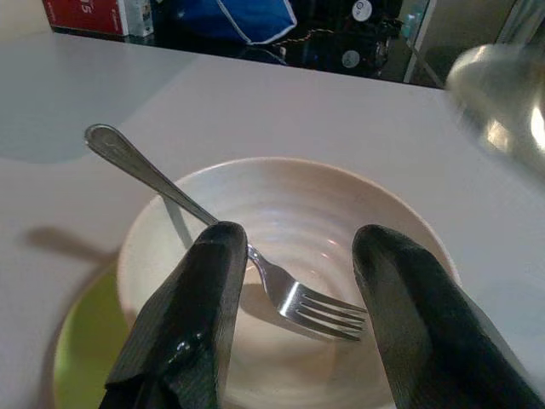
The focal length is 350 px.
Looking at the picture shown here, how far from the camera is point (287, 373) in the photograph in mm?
175

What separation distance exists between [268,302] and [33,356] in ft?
0.418

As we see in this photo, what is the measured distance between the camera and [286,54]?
0.750 m

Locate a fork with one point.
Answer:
[256,265]

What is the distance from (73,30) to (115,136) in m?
0.699

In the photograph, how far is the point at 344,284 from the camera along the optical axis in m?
0.210

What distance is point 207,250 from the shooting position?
0.081 metres

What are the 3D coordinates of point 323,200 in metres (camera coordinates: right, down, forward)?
(0.032, -0.005, 0.230)

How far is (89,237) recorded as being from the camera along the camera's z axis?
0.256m

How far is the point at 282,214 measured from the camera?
233 mm

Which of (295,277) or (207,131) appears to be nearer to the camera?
(295,277)

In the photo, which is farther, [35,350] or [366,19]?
[366,19]

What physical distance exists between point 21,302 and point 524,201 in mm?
436

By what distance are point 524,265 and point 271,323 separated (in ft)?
0.722

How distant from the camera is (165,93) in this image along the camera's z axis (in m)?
0.481

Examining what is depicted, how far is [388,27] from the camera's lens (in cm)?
91.0

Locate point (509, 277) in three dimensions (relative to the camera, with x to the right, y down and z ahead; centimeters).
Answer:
(18.1, 5.3, 26.7)

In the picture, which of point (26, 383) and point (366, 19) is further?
point (366, 19)
